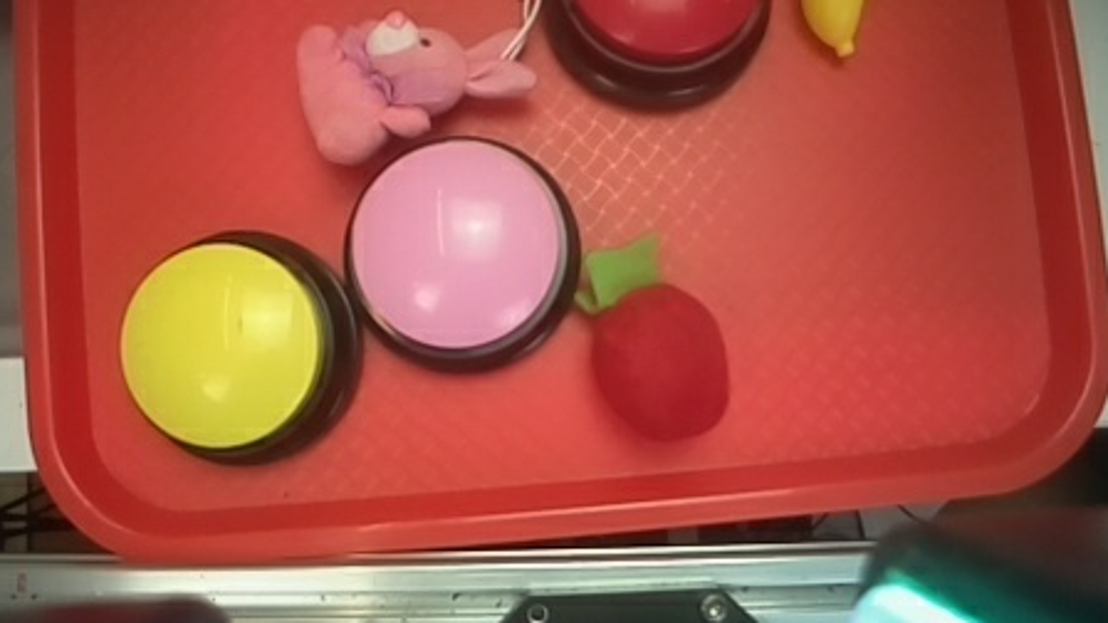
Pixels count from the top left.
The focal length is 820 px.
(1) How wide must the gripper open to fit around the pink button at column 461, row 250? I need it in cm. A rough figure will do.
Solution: ~7 cm
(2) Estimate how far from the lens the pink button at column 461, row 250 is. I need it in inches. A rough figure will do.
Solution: ~11 in
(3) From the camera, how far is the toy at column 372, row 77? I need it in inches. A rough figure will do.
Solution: ~11 in
